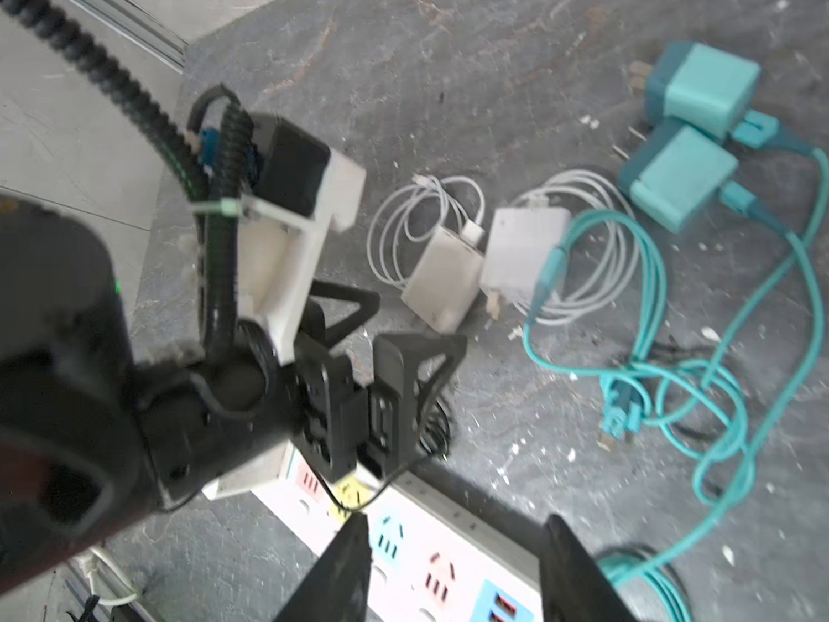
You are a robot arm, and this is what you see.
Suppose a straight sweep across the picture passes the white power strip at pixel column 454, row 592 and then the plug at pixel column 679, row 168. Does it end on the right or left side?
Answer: Right.
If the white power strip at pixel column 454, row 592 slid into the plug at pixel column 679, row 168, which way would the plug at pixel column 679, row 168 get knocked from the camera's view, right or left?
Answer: Right.
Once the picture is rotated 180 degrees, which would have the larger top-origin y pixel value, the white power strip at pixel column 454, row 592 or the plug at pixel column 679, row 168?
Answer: The plug.
